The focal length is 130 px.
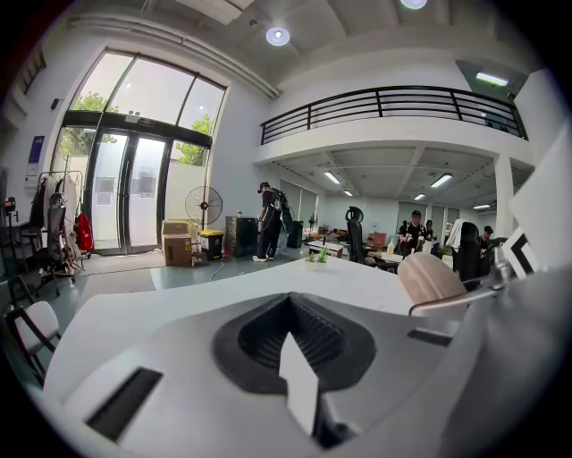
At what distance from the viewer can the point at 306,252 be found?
4.240 m

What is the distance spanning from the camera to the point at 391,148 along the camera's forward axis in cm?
211.4

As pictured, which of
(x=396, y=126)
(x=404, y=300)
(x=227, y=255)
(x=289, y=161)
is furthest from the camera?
(x=289, y=161)

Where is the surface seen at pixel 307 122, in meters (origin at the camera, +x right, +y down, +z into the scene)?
(0.463, -2.483, 2.657)

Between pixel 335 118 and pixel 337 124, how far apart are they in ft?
1.268

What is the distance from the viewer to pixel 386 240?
5.433m

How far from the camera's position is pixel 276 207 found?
2.609 meters

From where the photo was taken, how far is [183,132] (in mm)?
2117

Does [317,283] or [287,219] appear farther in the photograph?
[287,219]

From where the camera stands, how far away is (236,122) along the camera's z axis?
2.873 m

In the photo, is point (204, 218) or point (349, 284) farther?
point (204, 218)

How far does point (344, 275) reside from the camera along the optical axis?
0.576 m

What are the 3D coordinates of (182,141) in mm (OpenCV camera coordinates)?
(-2267, -1882, 2193)

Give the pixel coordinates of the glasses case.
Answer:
(431,279)

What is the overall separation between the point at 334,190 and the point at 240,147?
478.7 centimetres

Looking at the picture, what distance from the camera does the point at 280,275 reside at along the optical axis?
1.767ft

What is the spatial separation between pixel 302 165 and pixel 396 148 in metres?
2.756

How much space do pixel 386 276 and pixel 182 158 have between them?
374.0cm
